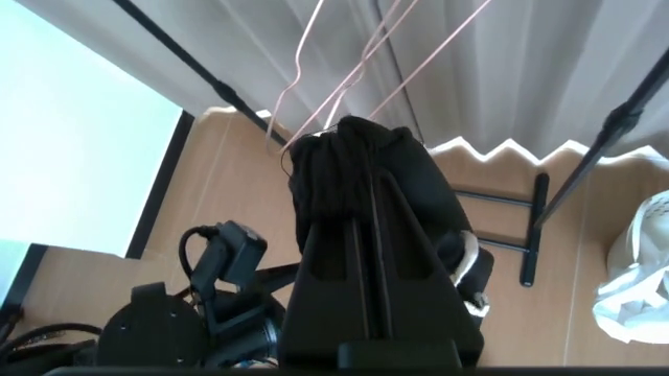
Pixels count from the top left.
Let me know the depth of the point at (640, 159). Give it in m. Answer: 1.14 m
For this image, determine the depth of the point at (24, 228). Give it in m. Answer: 1.33 m
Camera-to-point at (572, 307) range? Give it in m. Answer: 1.08 m
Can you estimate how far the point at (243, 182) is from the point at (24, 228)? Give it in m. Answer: 0.89 m
